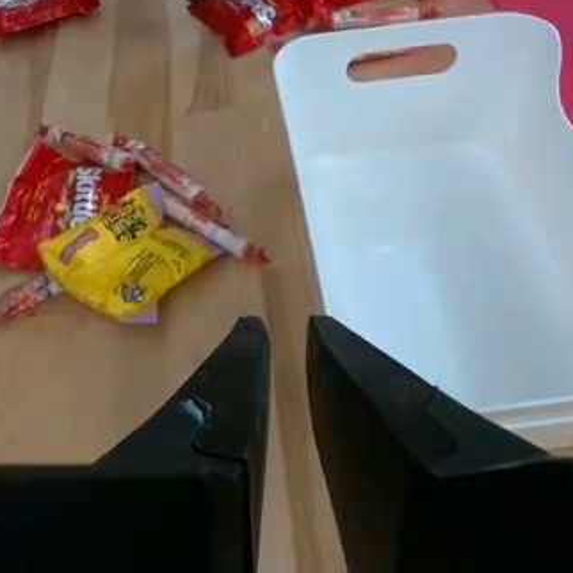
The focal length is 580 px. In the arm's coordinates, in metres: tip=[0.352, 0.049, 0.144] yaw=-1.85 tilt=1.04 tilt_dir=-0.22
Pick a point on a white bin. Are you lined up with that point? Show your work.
White bin: pixel (493, 276)
Spot straight below the gripper: (309, 537)
Gap right in the image ≈ 0.098 m
Gap up in the image ≈ 0.115 m
Image right, in the arm's axes = (cos(yaw), sin(yaw)) = (cos(-1.85), sin(-1.85)) = (-0.276, -0.961)
Image up, in the arm's axes = (-sin(yaw), cos(yaw)) = (0.961, -0.276)
Move = gap right × image right + gap up × image up = 0.098 × (-0.276, -0.961) + 0.115 × (0.961, -0.276) = (0.083, -0.126) m
New position = tip + move = (0.352, 0.049) + (0.083, -0.126) = (0.435, -0.077) m
Distance to move = √(0.083² + (-0.126)²) = 0.151 m
Lined up (within 0.02 m)? 0.151 ≥ 0.02, so no
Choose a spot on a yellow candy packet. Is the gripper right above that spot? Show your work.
Yellow candy packet: pixel (118, 260)
Spot straight below the gripper: (309, 537)
Gap right in the image ≈ -0.084 m
Gap up in the image ≈ 0.118 m
Image right, in the arm's axes = (cos(yaw), sin(yaw)) = (cos(-1.85), sin(-1.85)) = (-0.276, -0.961)
Image up, in the arm's axes = (-sin(yaw), cos(yaw)) = (0.961, -0.276)
Move = gap right × image right + gap up × image up = -0.084 × (-0.276, -0.961) + 0.118 × (0.961, -0.276) = (0.137, 0.048) m
New position = tip + move = (0.352, 0.049) + (0.137, 0.048) = (0.489, 0.097) m
Distance to move = √(0.137² + 0.048²) = 0.145 m
Lined up (within 0.02 m)? 0.145 ≥ 0.02, so no
